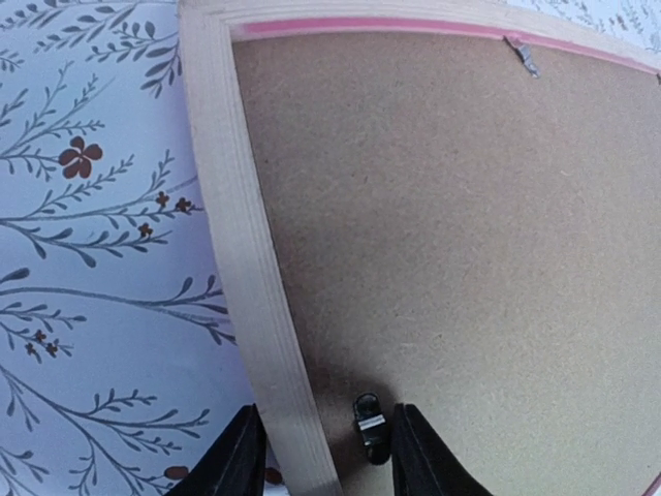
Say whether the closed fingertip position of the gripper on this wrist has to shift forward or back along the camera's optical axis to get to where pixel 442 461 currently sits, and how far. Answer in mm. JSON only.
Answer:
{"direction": "back", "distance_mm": 30}

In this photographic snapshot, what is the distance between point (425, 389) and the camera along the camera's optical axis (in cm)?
10.6

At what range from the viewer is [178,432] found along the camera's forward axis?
0.296 ft

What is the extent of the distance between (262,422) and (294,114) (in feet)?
0.294

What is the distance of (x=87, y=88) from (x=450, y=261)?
133 millimetres

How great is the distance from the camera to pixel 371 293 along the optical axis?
104 mm

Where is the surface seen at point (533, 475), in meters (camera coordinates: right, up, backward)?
(0.093, -0.105, -0.116)

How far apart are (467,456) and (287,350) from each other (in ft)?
0.277

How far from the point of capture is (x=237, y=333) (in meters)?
0.086

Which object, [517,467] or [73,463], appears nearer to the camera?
[73,463]

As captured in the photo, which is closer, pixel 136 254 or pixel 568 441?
pixel 136 254

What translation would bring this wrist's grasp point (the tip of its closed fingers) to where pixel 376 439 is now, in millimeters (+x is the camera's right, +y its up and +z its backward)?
(15, -9, -4)

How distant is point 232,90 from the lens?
0.089m

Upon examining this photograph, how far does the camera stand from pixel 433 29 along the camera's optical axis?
0.115 meters

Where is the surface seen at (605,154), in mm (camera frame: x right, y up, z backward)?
(141, 45, -137)

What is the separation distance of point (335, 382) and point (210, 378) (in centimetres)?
3.7

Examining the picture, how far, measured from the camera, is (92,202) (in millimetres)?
88

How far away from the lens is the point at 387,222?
0.106m

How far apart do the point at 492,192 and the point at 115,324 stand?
0.430 feet

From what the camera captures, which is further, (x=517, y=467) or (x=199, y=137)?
(x=517, y=467)

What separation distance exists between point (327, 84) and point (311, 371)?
3.49 inches

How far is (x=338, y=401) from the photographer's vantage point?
0.099m

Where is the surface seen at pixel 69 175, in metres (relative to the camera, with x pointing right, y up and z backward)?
(-0.079, 0.021, -0.087)

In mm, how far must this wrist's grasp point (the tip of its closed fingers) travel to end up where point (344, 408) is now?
7

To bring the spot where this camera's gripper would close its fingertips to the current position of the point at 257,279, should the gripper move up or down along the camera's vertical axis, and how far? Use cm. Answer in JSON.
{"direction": "up", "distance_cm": 4.3}
